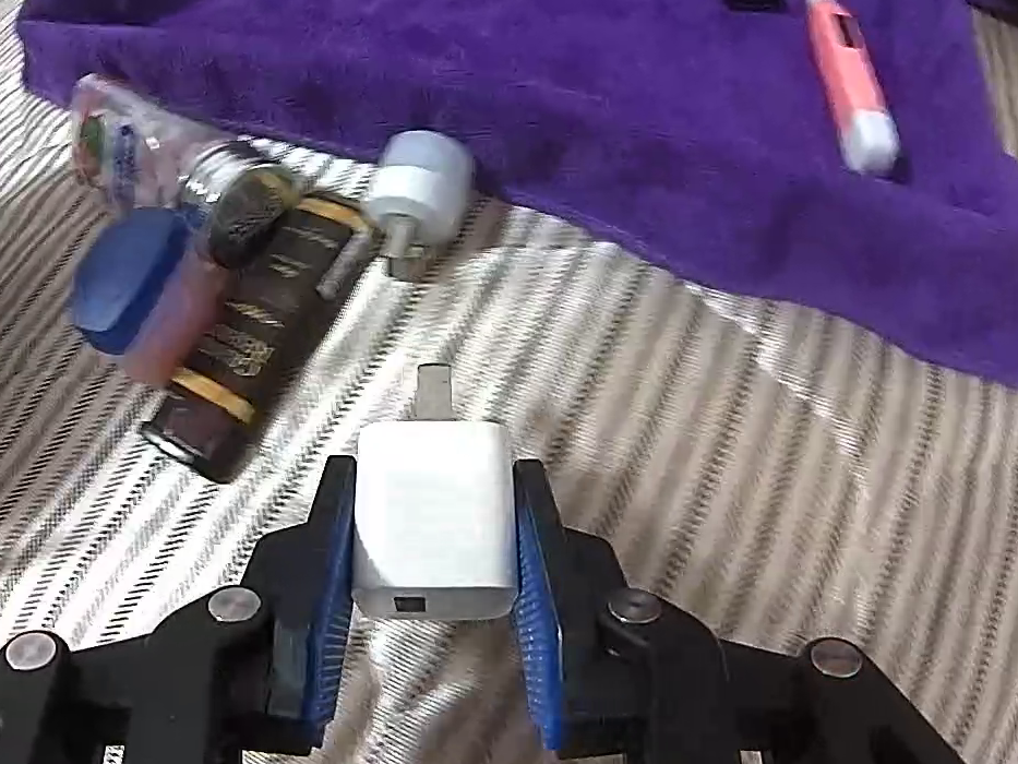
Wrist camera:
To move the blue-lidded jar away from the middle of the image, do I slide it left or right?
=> left
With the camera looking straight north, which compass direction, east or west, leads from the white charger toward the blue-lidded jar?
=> west
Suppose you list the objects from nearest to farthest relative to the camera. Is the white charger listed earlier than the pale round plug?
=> yes
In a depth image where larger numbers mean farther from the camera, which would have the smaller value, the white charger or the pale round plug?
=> the white charger
